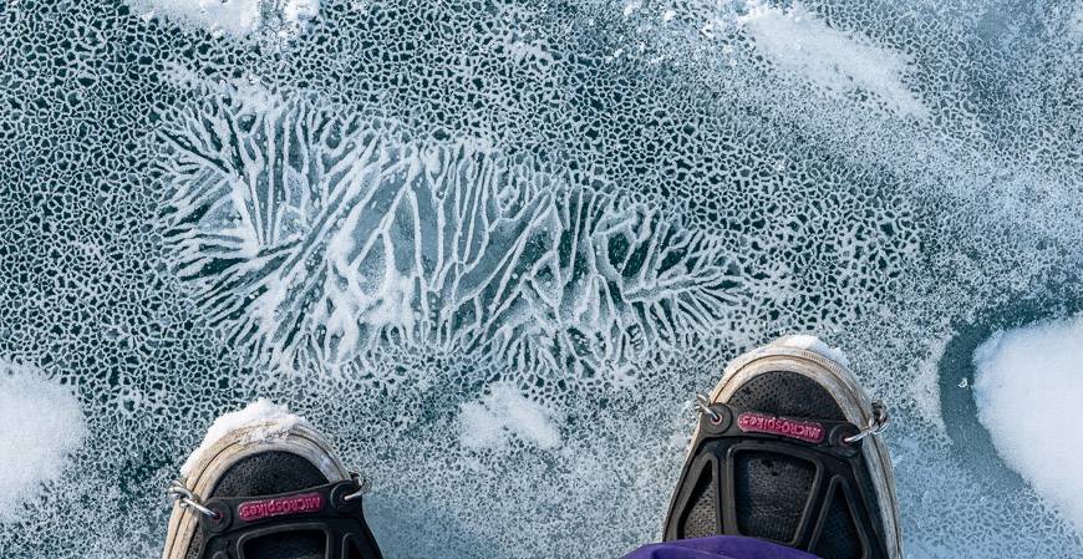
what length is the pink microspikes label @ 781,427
1.8 inches
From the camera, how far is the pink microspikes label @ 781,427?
24.7 inches
